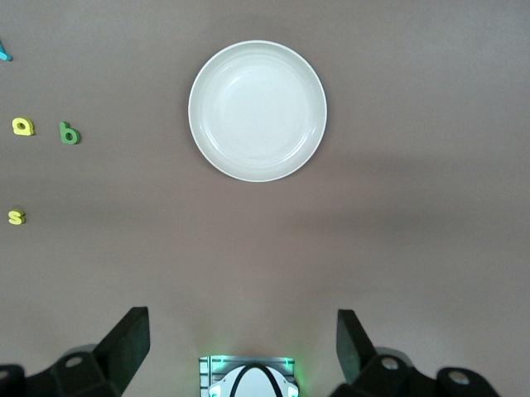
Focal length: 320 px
Operator: Edge to edge, how wide is the beige plate in inches? Just the number.
Robot: 7.8
Operator: From where this photo was taken, how far away is the beige plate in inches? Just the number.
Robot: 18.6
